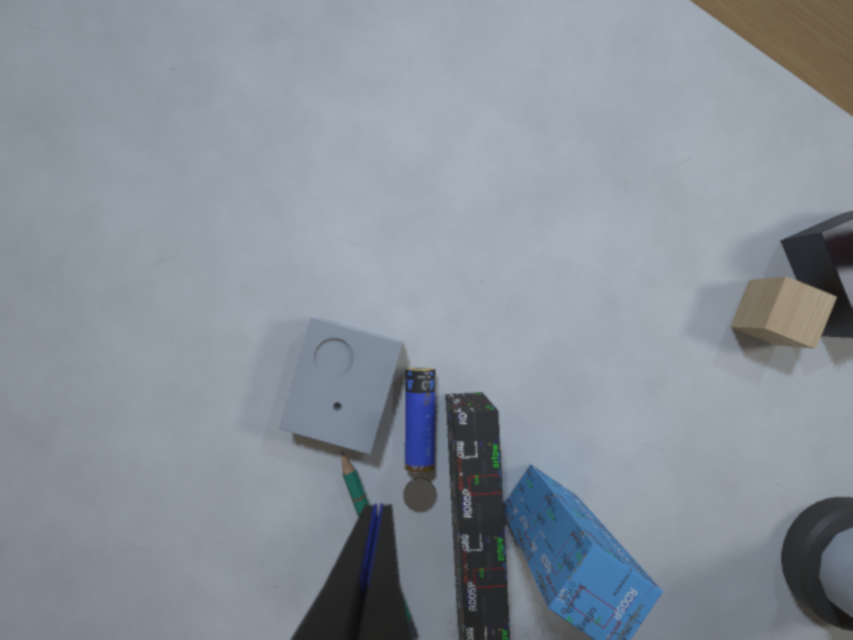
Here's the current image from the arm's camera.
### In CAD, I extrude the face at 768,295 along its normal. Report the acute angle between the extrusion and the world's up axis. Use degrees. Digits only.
90

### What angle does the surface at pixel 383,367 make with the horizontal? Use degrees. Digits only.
0

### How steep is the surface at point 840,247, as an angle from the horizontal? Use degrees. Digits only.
0

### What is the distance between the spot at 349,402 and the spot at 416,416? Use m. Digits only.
0.05

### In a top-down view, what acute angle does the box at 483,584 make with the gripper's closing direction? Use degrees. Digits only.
88

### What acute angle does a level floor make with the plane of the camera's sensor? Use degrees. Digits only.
2

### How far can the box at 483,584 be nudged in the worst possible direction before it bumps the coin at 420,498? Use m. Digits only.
0.01

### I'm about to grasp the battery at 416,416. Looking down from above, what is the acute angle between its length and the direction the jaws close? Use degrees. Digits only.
89

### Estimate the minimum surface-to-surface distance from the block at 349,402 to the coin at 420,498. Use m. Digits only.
0.04

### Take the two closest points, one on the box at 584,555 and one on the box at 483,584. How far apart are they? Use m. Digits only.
0.01

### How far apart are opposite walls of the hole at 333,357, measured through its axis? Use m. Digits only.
0.03

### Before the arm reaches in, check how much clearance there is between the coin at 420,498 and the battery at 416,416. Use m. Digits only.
0.01

